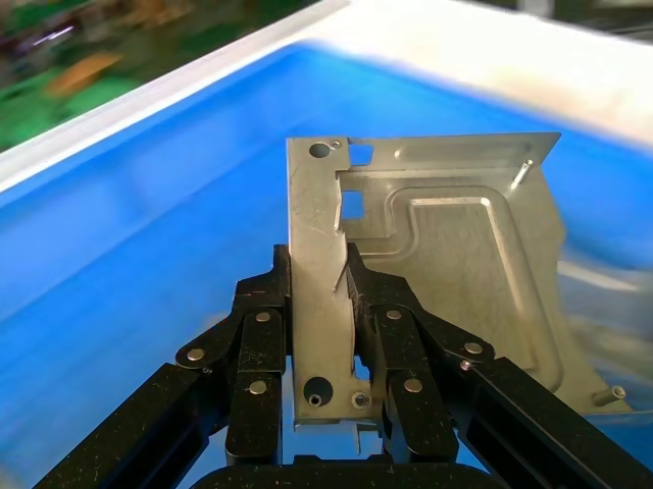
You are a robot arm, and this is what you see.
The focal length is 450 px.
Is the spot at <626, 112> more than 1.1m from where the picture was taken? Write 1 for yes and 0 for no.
0
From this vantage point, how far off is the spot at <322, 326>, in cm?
15
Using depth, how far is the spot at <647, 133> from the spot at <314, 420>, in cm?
48
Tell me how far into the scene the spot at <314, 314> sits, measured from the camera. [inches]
6
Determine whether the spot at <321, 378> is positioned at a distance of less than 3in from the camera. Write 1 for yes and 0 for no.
0
